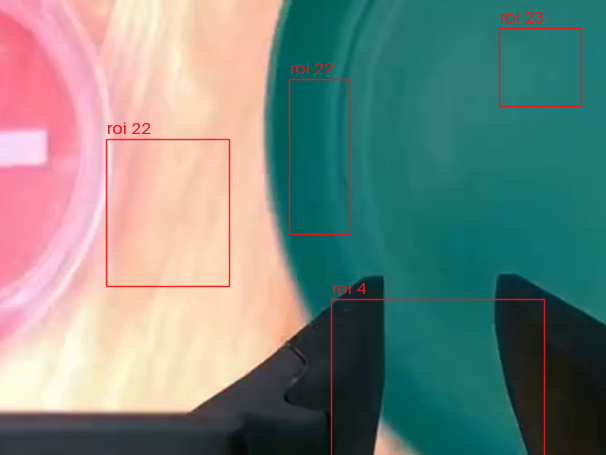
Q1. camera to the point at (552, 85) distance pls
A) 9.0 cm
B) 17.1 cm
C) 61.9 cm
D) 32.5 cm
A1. B

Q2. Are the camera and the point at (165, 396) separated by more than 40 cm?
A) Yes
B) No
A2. B

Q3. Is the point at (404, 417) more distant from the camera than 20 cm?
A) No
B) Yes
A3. A

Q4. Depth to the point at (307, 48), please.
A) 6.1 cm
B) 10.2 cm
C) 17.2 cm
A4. C

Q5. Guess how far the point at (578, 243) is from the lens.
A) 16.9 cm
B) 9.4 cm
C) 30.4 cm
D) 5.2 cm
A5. A

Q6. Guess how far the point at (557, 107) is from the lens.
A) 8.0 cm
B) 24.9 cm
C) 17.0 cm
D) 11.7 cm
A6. C

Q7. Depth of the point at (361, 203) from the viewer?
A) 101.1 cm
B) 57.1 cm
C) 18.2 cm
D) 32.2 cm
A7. C

